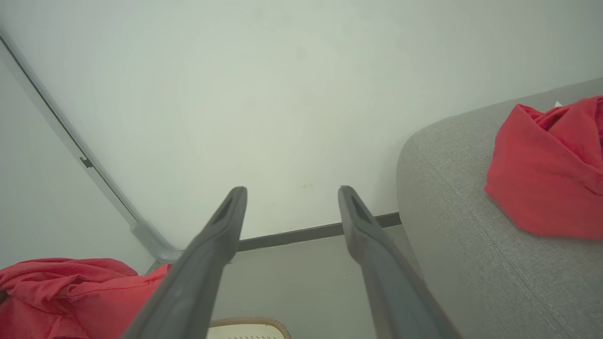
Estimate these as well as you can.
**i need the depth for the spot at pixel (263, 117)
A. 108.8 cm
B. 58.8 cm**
B.

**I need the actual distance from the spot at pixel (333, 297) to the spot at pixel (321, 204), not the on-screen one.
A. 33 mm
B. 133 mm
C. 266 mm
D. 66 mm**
C.

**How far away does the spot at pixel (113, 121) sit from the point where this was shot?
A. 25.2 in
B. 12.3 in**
A.

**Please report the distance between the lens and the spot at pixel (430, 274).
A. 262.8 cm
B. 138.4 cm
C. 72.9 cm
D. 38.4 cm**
D.

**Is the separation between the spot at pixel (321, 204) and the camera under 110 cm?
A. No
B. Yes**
B.

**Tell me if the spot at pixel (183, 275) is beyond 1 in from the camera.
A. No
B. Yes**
B.

